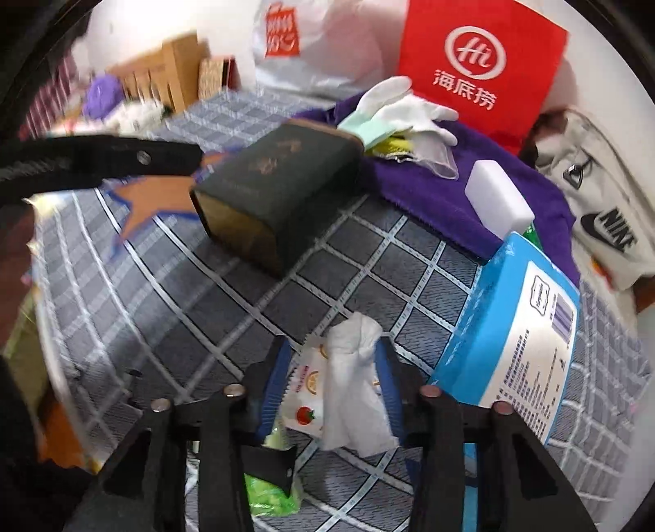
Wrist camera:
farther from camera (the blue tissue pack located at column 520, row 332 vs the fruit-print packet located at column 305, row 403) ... fruit-print packet
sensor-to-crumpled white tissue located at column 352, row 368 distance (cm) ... 14
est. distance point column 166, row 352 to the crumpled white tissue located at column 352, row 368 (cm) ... 13
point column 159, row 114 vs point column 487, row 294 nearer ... point column 487, row 294
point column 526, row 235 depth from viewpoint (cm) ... 22
